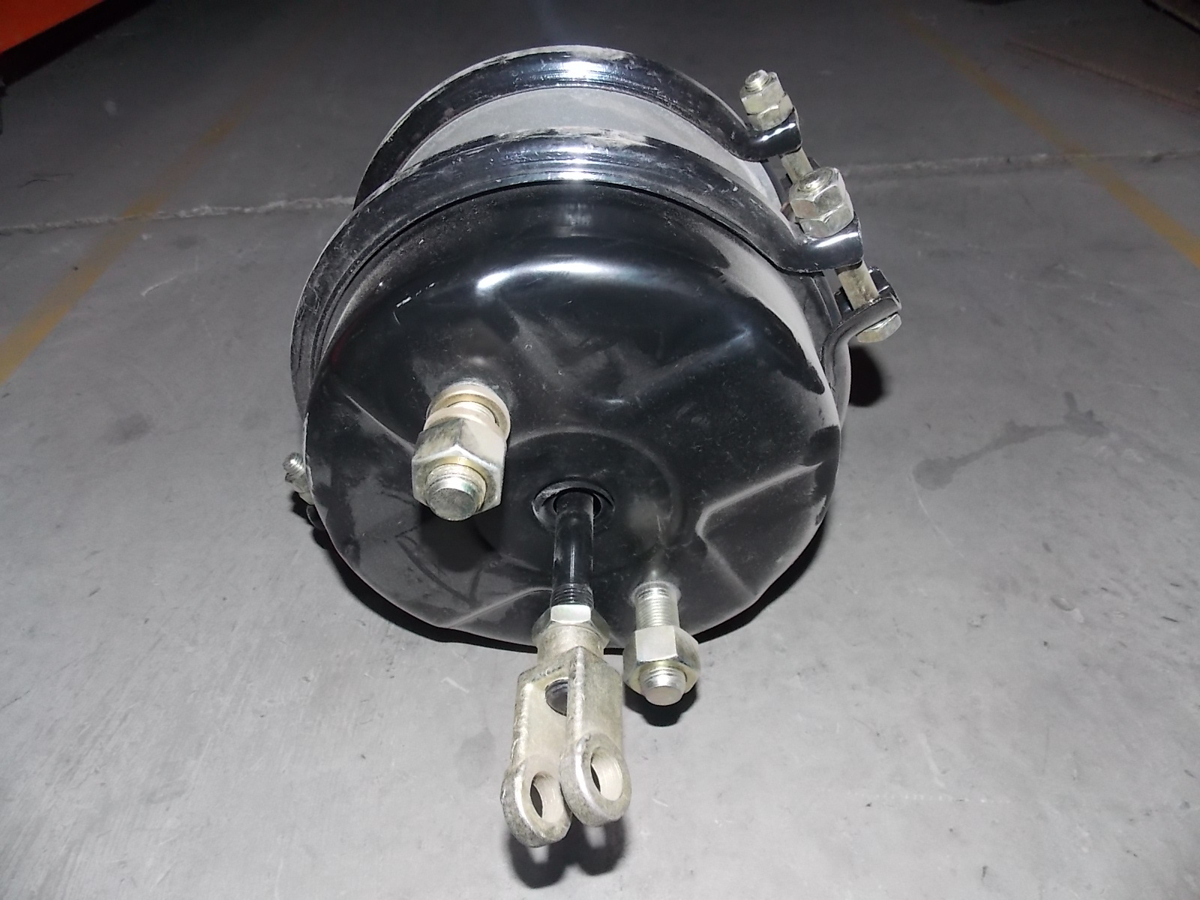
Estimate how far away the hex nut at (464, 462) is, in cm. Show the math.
Endpoints: (458, 416), (458, 520)
Real size ≈ 2.9 cm
Size in pixels = 520 - 416 = 104 px
Focal length ≈ 800 px
Distance = focal length × real size / size in pixels = 800 × 2.9 / 104 = 22.3 cm
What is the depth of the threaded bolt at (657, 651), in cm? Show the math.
Endpoints: (662, 581), (662, 705)
Real size ≈ 4.7 cm
Size in pixels = 705 - 581 = 124 px
Distance = focal length × real size / size in pixels = 800 × 4.7 / 124 = 30.3 cm
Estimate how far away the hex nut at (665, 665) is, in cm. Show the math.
Endpoints: (623, 665), (701, 666)
Real size ≈ 2.9 cm
Size in pixels = √((701 - 623)² + (666 - 665)²) = 78 px
Distance = focal length × real size / size in pixels = 800 × 2.9 / 78 = 29.7 cm
